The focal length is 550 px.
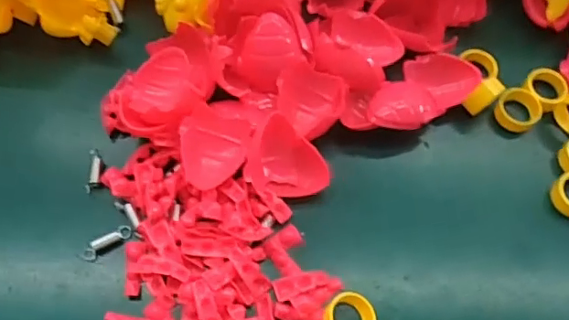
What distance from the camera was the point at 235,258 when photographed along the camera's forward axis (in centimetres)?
28.6

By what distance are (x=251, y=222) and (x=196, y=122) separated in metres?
0.06

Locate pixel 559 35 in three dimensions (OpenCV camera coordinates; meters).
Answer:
(0.187, -0.085, 0.370)

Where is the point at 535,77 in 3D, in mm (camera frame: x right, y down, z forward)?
(161, -53, 349)

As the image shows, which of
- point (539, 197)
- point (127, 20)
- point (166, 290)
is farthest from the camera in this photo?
point (127, 20)

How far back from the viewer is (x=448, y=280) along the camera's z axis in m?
0.30

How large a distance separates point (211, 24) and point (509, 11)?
21.1cm

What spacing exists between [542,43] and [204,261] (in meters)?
0.28

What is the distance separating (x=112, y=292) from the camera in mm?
291

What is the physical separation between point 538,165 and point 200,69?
21.4 centimetres

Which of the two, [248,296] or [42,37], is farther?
[42,37]

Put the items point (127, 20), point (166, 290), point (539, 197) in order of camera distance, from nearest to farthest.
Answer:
1. point (166, 290)
2. point (539, 197)
3. point (127, 20)

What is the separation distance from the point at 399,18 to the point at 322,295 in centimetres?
19.6

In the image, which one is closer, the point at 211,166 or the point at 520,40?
the point at 211,166

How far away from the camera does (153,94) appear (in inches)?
12.58

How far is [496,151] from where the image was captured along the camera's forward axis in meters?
0.34

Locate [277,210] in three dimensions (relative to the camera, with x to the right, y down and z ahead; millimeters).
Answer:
(-4, 28, 305)

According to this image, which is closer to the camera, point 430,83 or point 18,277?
point 18,277

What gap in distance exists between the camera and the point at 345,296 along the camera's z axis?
28.3cm

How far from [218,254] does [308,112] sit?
0.10m

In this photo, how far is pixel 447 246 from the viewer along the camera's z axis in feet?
1.02

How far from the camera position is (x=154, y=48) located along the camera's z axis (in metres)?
0.33

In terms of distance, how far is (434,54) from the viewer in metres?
0.34
